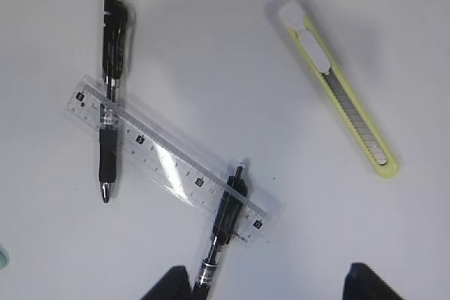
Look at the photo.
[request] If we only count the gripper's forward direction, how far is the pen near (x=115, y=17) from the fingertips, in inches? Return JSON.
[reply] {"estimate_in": 7.9}
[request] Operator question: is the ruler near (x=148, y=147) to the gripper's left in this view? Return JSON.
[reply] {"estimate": true}
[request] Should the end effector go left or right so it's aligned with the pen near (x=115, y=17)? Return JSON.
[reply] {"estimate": "left"}
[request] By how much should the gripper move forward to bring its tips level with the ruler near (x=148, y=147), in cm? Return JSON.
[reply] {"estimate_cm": 17.8}
